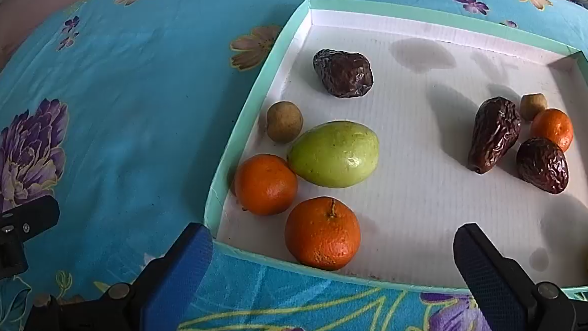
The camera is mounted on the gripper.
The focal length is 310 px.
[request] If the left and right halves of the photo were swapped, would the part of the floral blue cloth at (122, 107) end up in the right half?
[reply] yes
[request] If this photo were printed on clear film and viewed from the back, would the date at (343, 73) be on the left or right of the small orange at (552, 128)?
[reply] right
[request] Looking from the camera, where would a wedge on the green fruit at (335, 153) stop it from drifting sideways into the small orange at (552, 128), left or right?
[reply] right
